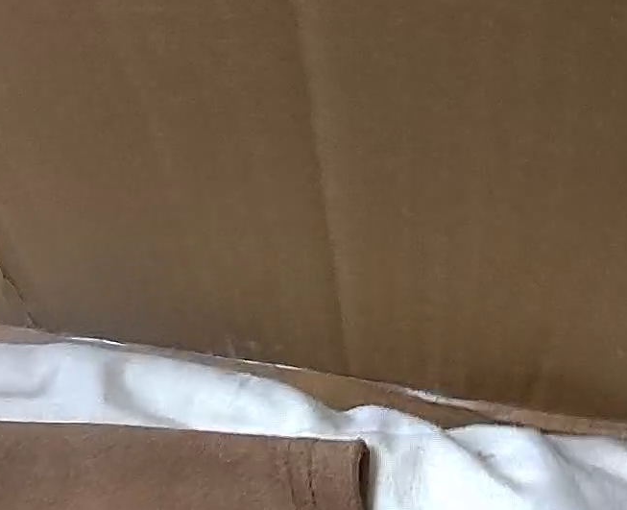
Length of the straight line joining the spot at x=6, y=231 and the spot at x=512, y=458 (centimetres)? ~16.1 cm.
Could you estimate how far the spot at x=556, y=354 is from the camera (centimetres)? ~17.5 cm.
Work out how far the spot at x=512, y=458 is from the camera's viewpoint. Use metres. ~0.156 m.
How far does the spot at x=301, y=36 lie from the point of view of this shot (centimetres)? ~13.7 cm.
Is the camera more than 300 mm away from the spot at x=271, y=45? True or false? False.
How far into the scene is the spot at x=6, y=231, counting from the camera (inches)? ~8.2 in.
